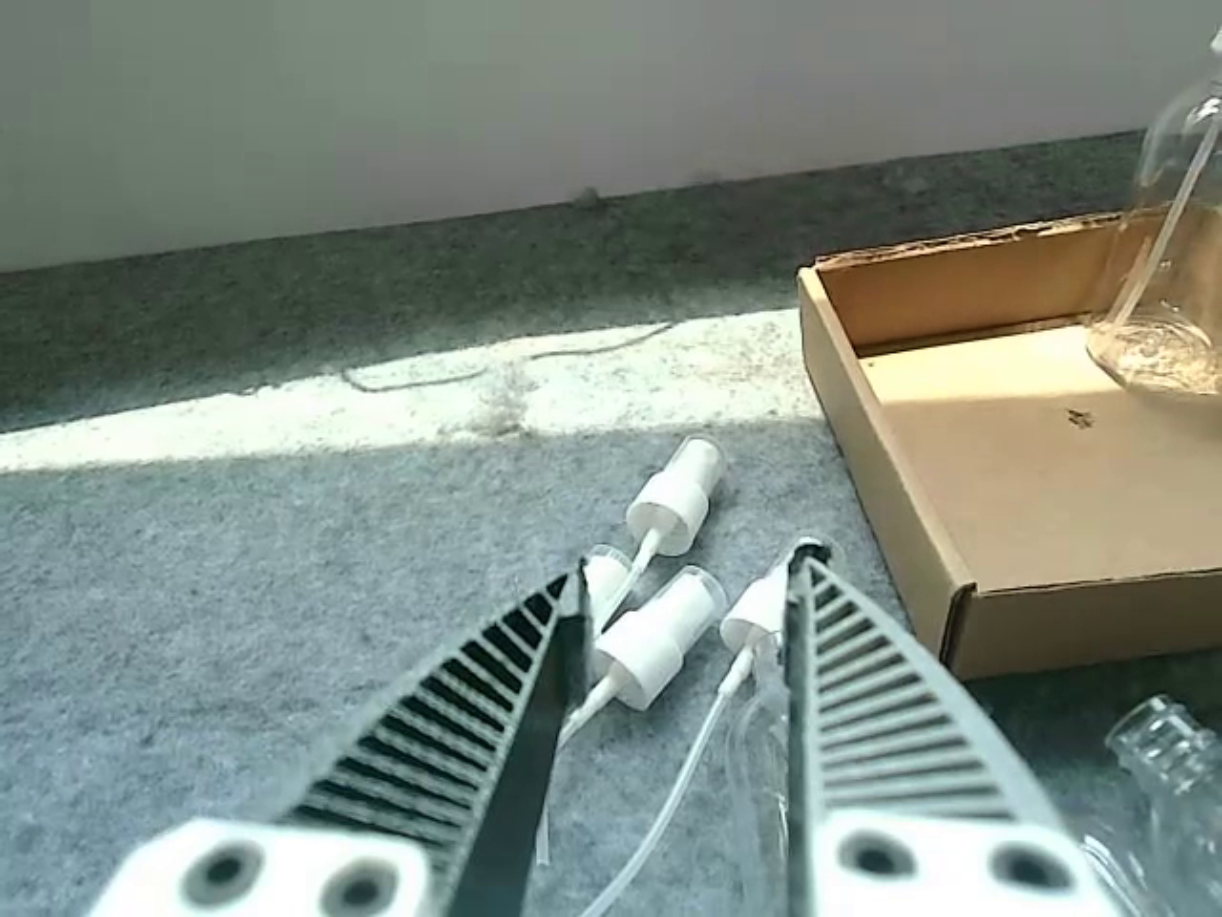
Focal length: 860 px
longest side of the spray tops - 1.7 inches
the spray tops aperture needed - 0.7 inches
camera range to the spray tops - 9.3 inches
